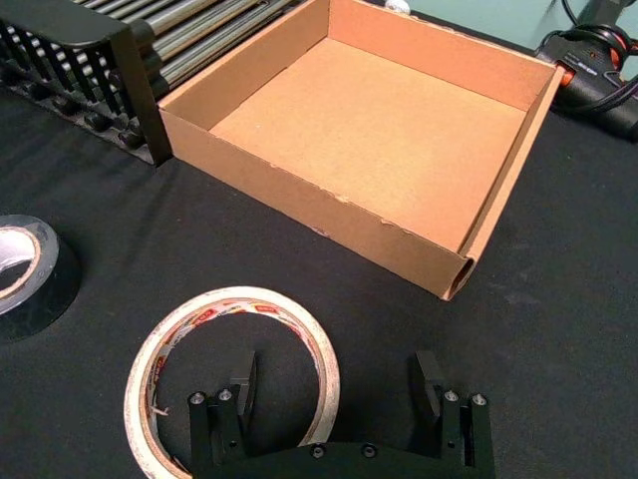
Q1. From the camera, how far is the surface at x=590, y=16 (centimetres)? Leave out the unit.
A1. 29.6

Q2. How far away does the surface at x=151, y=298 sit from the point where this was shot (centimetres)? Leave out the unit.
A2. 20.2

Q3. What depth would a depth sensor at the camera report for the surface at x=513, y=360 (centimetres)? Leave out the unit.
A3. 19.1

